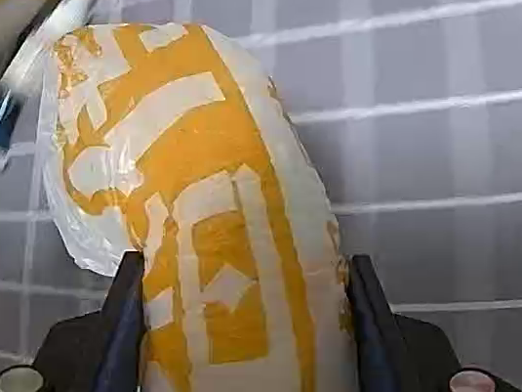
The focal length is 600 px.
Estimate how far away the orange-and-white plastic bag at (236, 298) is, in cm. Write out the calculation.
Real span ~ 3.7 cm
Edges: (146, 335), (341, 257)
Span in the image = sqrt((341 - 146)**2 + (335 - 257)**2) = 210 px
Depth = focal length * real span / span in the image = 600 * 3.7 / 210 = 10.6 cm
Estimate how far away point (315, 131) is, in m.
0.21
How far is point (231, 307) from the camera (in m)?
0.10
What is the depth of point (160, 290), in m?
0.10
